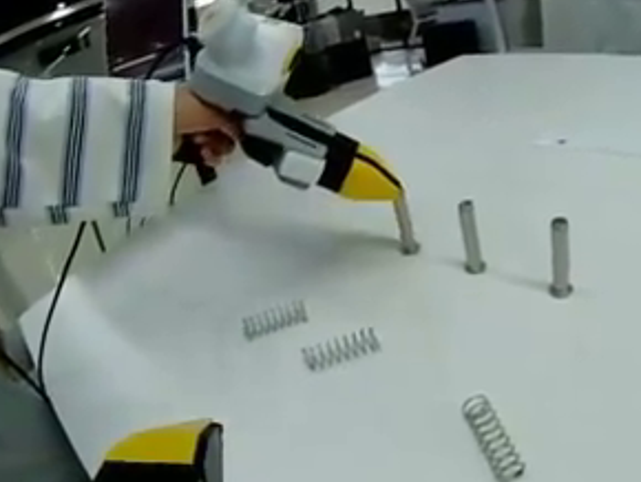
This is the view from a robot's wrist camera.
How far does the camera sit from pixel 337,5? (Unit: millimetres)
Looks like 5722 mm.

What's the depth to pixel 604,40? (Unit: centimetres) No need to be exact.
It's roughly 101 cm from the lens.

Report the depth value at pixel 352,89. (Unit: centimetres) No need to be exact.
464 cm or so.

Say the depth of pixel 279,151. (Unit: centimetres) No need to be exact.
Somewhere near 34 cm.

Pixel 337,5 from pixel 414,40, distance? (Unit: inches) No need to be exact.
Around 57 in.

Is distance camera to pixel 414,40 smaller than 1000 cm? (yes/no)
yes

